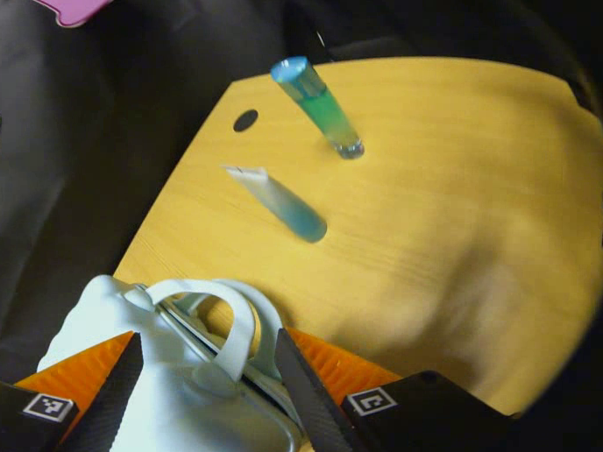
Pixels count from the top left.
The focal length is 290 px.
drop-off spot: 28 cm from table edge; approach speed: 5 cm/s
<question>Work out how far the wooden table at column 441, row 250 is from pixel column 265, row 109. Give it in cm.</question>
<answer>36.1 cm</answer>
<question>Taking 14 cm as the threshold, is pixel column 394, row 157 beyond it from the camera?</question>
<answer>Yes</answer>
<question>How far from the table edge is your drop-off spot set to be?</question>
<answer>The drop-off spot is set 28 cm from the table edge.</answer>
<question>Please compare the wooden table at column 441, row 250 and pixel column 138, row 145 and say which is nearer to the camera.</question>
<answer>The wooden table at column 441, row 250</answer>
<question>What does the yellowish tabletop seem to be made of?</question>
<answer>Wood or wood laminate.</answer>
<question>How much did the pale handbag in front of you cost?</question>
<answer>Can't tell from the photo.</answer>
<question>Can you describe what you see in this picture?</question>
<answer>Your gripper, with orange pads and black-and-white markers, is at a pale handbag on a yellowish wooden table, with a bluish tube and a blue-green vial standing nearby and dark material around the table.</answer>
